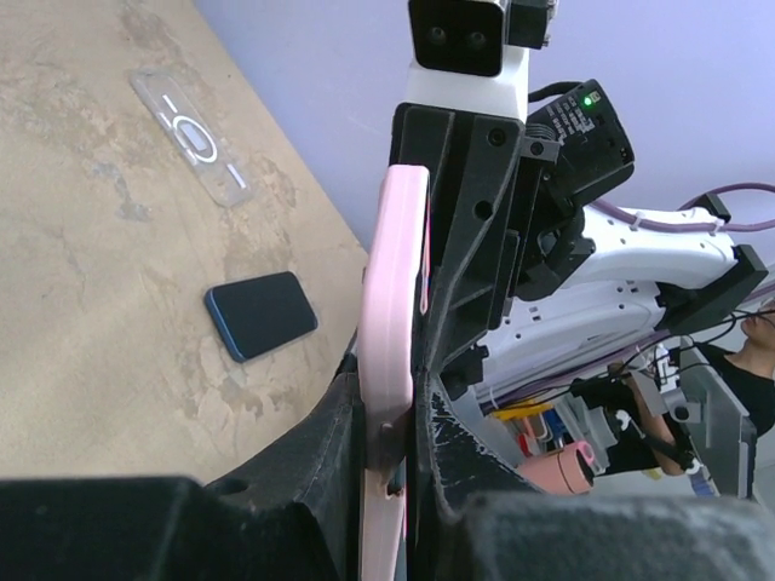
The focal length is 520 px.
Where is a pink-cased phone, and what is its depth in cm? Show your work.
Position in the image: (399, 254)
Endpoints: (358, 369), (411, 375)
Size in the image = √((411 − 358)² + (375 − 369)²) = 53 px
Actual size ≈ 1.2 cm
Distance = focal length × actual size ÷ size in the image = 520 × 1.2 ÷ 53 = 11.8 cm
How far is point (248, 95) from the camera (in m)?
0.69
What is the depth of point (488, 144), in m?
0.22
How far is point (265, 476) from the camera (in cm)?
7.5
